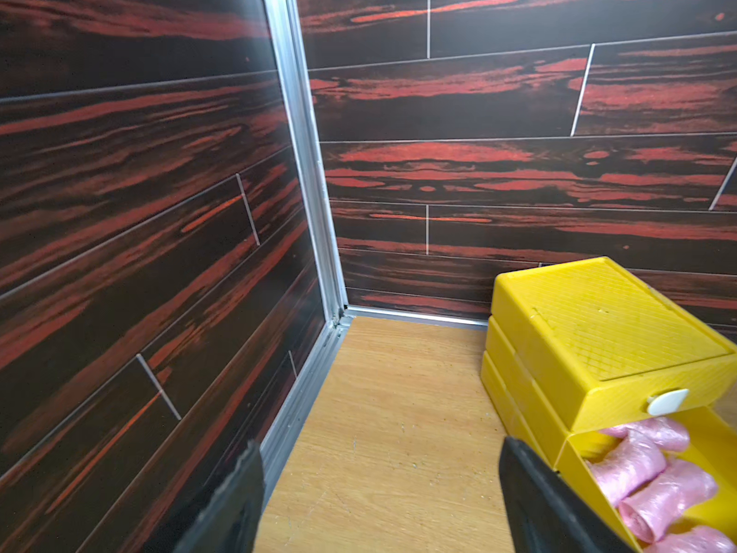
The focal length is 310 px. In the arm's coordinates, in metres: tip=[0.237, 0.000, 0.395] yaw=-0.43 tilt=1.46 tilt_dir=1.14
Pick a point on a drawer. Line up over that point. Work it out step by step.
Drawer: pixel (608, 345)
Going straight down, the gripper lands: below the picture
Error right in the picture ~ 0.249 m
Error up in the picture ~ 0.199 m
Picture right, in the arm's axes = (cos(yaw), sin(yaw)) = (cos(-0.43), sin(-0.43)) = (0.909, -0.417)
Picture up, in the arm's axes = (-sin(yaw), cos(yaw)) = (0.417, 0.909)
Move = error right * picture right + error up * picture up = 0.249 * (0.909, -0.417) + 0.199 * (0.417, 0.909) = (0.309, 0.077) m
Goal = tip + move = (0.237, 0.000) + (0.309, 0.077) = (0.546, 0.077) m
Length of the move = sqrt(0.309**2 + 0.077**2) = 0.318 m
Already lined up (within 0.02 m)? 0.318 >= 0.02, so no
